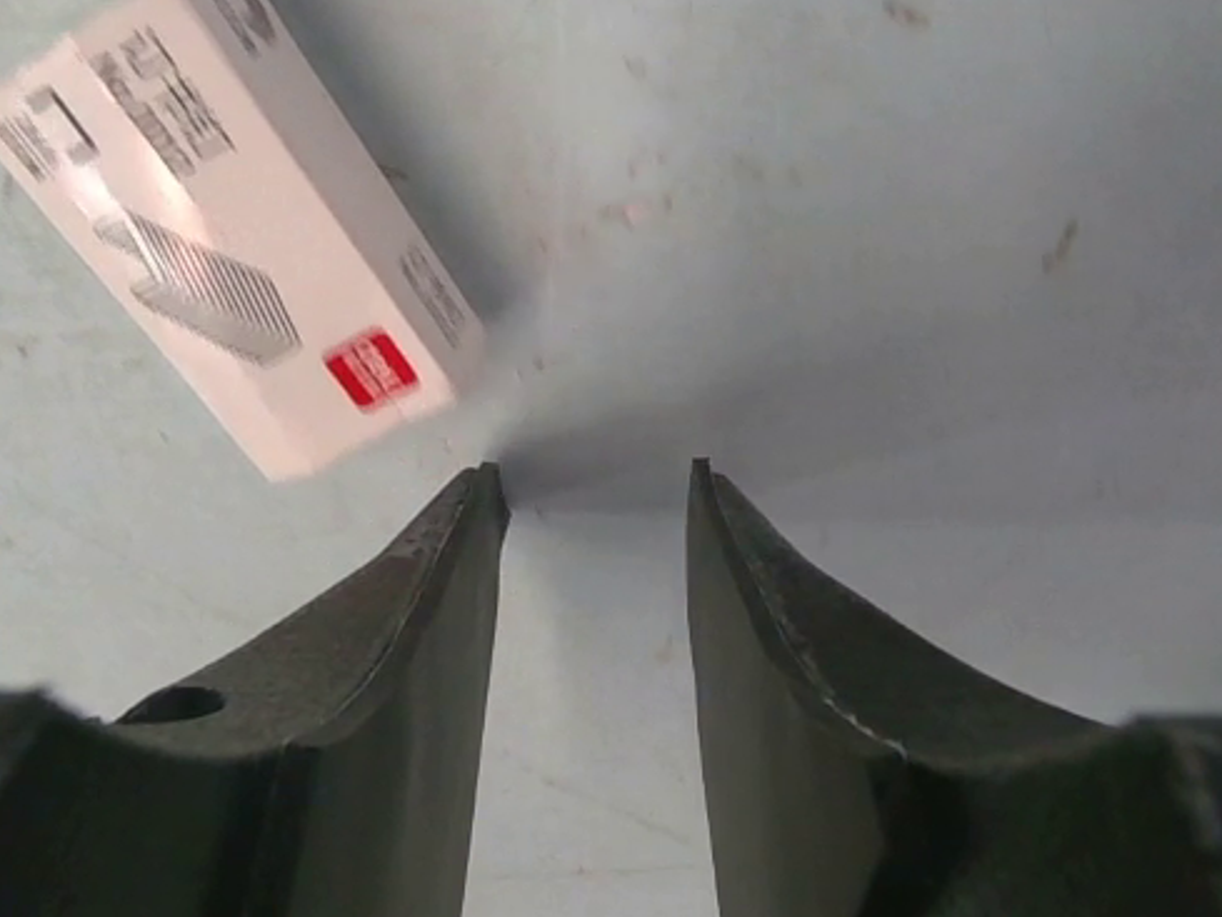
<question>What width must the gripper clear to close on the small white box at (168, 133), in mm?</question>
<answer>~31 mm.</answer>
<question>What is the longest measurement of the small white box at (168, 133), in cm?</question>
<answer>~5.2 cm.</answer>
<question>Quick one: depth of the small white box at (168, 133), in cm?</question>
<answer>~10.8 cm.</answer>
